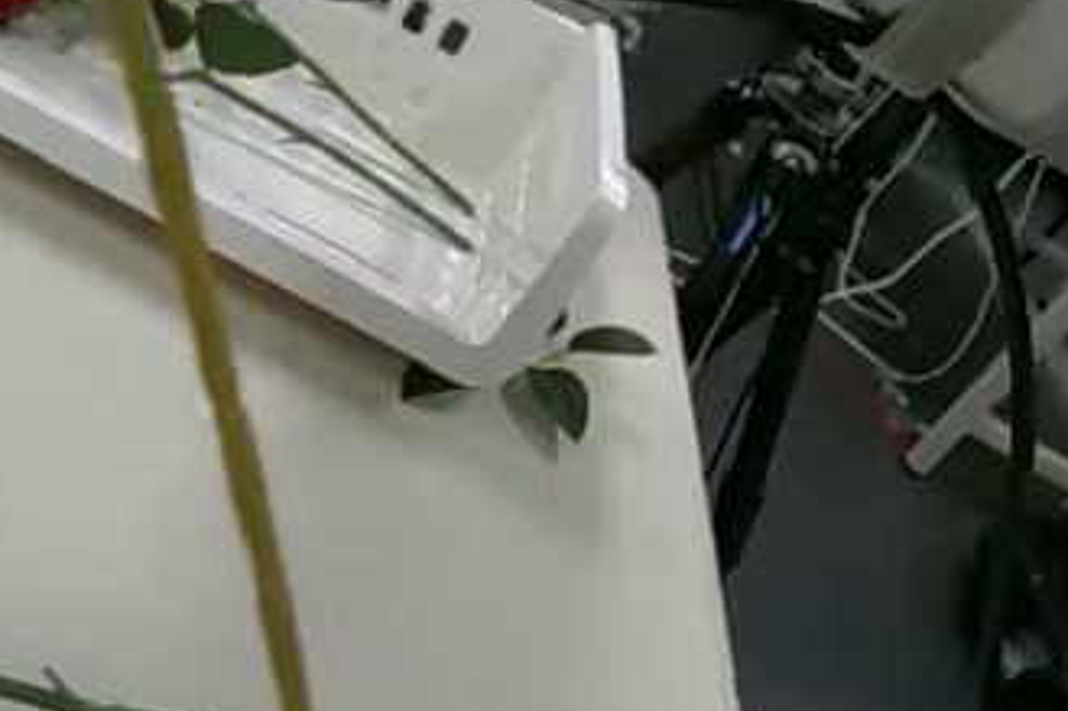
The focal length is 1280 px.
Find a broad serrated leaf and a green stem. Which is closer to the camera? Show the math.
Broad serrated leaf: pixel (222, 37), depth ≈ 61.8 cm
Green stem: pixel (306, 137), depth ≈ 68.9 cm
Compare the depths: 61.8 < 68.9
Closer to the camera: broad serrated leaf
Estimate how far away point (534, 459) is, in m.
0.576
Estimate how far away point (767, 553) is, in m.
2.205
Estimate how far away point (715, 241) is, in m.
1.155
